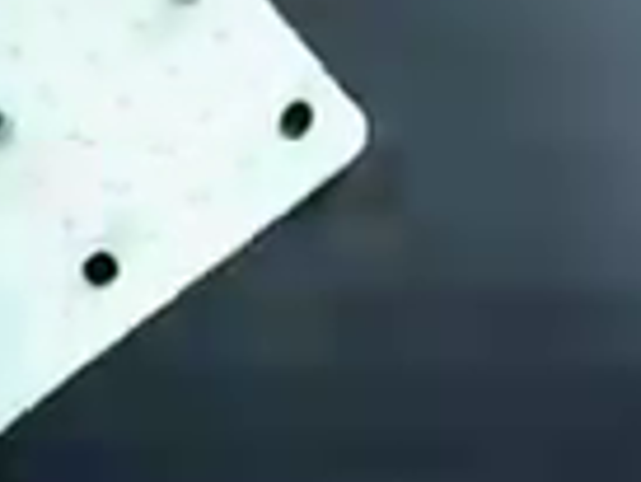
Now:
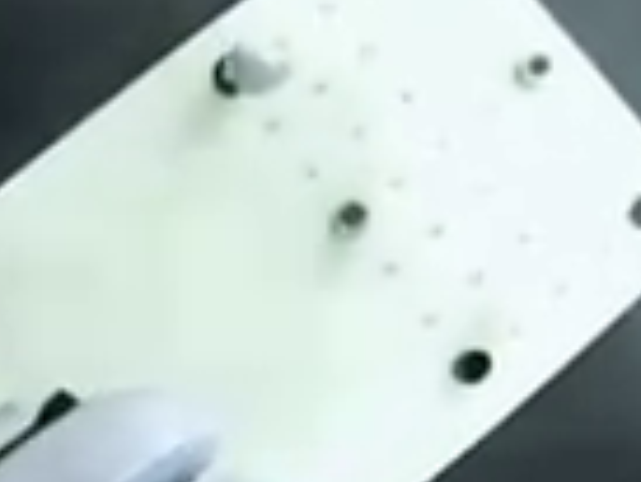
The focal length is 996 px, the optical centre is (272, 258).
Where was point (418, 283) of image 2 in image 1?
[56, 190]
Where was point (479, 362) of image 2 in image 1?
[105, 264]
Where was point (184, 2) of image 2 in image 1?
out of view
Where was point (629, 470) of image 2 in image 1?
[273, 385]
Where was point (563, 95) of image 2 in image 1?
[216, 11]
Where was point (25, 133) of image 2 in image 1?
out of view
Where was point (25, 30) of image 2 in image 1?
out of view
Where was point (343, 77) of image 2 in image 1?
out of view
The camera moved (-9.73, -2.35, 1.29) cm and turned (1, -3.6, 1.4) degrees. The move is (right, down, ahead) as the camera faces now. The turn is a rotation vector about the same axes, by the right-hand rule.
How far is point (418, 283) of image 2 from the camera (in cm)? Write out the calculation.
Match in image 1: (56, 190)
Lens distortion: small
With the camera's turn undone = (56, 190) rotated by (-1, 3.6, -1.4) degrees = (120, 213)
Shift in x = 120 - 418 = -298 px
Pixels from centre = 120 - 272 = -152 px
Depth = (focal length × move right - pixels from centre × move ahead) / shift = (996 × (-9.73) - (-152) × 1.29) / (-298) = (-9691.08 - (-196.08)) / (-298) = -9495 / (-298) = 31.9 cm
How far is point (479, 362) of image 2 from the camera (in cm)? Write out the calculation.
Match in image 1: (105, 264)
Lens distortion: small
With the camera's turn undone = (105, 264) rotated by (-1, 3.6, -1.4) degrees = (169, 285)
Shift in x = 169 - 479 = -310 px
Pixels from centre = 169 - 272 = -103 px
Depth = (focal length × move right - pixels from centre × move ahead) / shift = (996 × (-9.73) - (-103) × 1.29) / (-310) = (-9691.08 - (-132.87)) / (-310) = -9558.21 / (-310) = 30.8 cm
